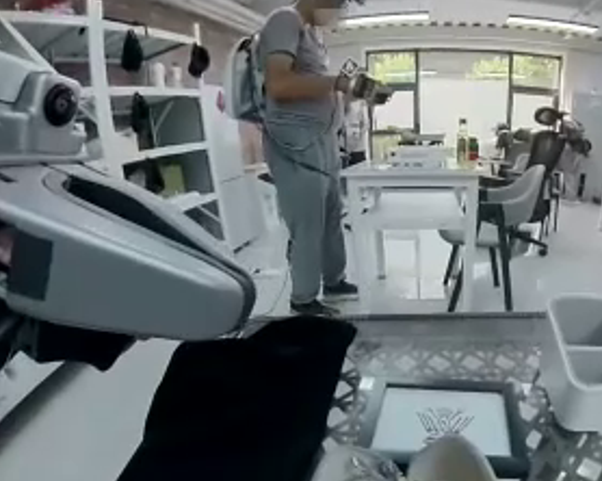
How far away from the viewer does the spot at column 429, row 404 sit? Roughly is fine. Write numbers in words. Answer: Twenty-seven centimetres.
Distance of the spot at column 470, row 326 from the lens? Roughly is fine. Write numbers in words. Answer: Forty centimetres.
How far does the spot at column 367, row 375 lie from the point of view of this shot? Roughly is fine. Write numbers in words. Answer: Thirty-six centimetres.
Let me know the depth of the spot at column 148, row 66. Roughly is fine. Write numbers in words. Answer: Two hundred thirty-six centimetres.
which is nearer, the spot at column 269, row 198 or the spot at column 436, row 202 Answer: The spot at column 436, row 202.
